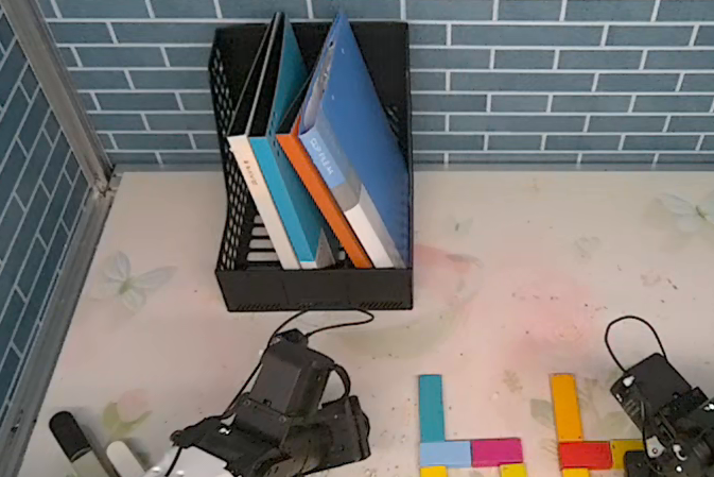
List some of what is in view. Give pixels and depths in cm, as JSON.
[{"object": "magenta block", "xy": [484, 453], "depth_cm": 92.0}, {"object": "orange block", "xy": [566, 399], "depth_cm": 98.0}, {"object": "red small block", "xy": [571, 455], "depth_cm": 93.7}, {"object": "teal long block", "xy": [432, 402], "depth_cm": 98.1}, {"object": "large blue folder", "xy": [348, 135], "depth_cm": 103.1}, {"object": "teal book", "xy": [312, 251], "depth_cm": 99.1}]
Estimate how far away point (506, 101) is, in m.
1.18
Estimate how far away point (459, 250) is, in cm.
114.8
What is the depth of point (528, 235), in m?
1.17
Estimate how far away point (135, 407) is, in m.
0.97
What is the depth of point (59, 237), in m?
1.17
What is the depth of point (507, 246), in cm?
114.5
